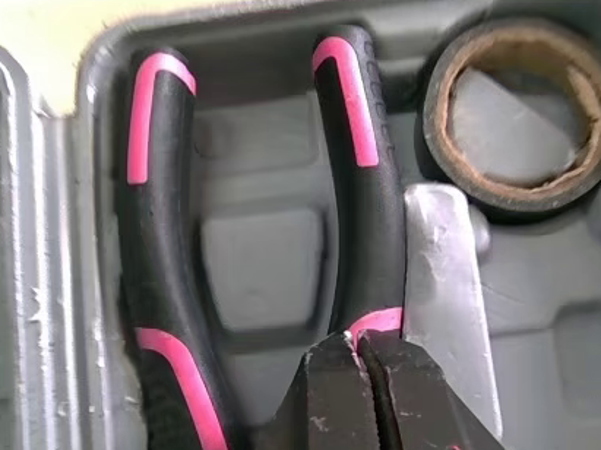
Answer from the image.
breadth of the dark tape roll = 0.037 meters
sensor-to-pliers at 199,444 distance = 0.098 meters
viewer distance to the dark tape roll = 0.113 meters
